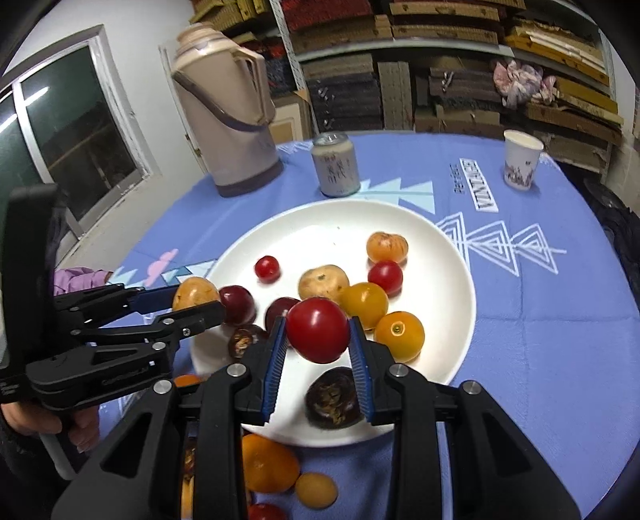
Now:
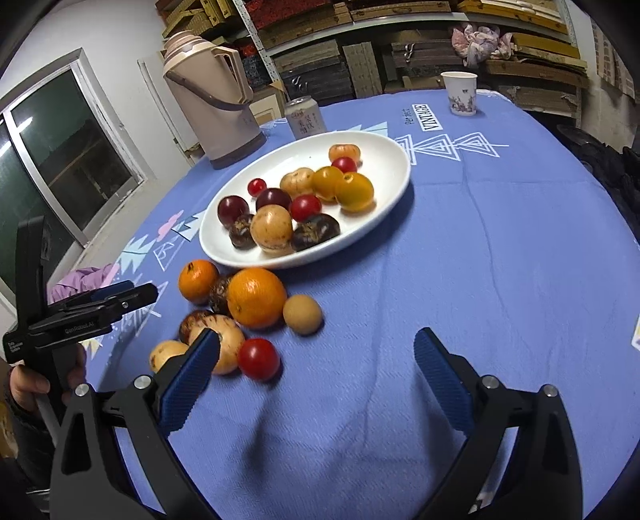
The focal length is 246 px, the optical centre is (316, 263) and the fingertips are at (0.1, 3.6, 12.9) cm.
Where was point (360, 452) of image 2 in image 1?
out of view
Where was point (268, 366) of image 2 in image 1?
out of view
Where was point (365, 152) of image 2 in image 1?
[412, 247]
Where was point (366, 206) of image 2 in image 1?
[412, 358]
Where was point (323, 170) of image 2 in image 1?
[362, 290]
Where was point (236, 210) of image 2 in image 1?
[237, 310]
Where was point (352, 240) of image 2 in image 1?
[382, 431]
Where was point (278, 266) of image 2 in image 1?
[290, 443]
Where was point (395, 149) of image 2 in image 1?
[452, 255]
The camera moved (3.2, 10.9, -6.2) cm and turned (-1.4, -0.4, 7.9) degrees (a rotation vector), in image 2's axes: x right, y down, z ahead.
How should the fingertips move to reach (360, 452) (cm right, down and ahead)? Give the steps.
Match in image 1: out of view, so can't triangulate
Depth ≈ 10.9 cm
Right of the camera ≈ 2.6 cm
Down from the camera ≈ 10.9 cm
From the fingertips = (right, down, depth) - fingertips = (2.6, 10.9, 10.9) - (0.1, 3.6, 12.9) = (2.5, 7.3, -2.0) cm
Between the fingers? no
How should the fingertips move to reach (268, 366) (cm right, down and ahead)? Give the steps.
Match in image 1: out of view, so can't triangulate
Depth ≈ 14.7 cm
Right of the camera ≈ -3.1 cm
Down from the camera ≈ 6.7 cm
From the fingertips = (right, down, depth) - fingertips = (-3.1, 6.7, 14.7) - (0.1, 3.6, 12.9) = (-3.2, 3.1, 1.8) cm
Between the fingers? no
